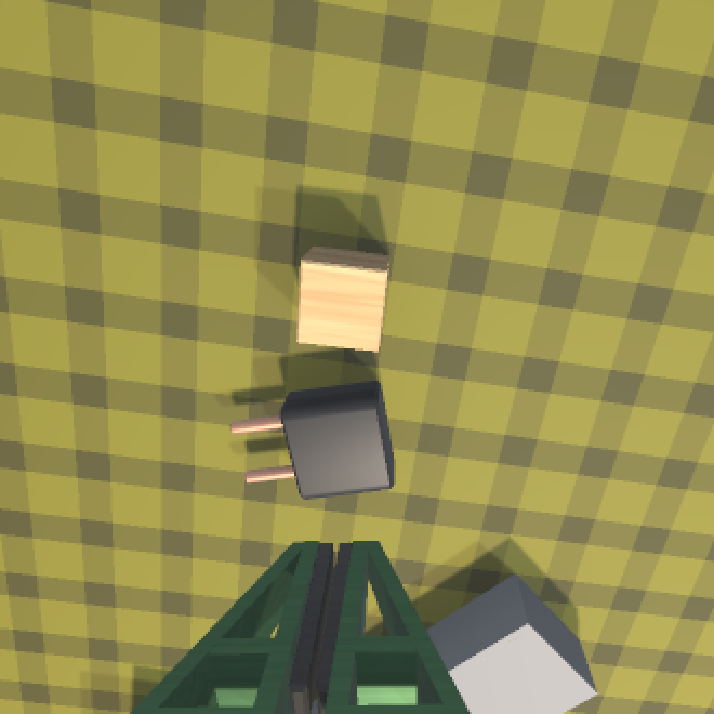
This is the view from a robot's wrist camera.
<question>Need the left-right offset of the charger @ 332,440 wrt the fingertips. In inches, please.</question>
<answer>Left by 0.6 in.</answer>
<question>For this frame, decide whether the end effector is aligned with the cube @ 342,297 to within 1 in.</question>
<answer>Yes.</answer>
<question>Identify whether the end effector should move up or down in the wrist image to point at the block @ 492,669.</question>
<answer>Down.</answer>
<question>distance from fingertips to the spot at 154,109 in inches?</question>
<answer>~5.7 in.</answer>
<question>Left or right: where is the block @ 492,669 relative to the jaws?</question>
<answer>Right.</answer>
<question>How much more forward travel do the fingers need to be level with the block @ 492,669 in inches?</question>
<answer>~3.5 in.</answer>
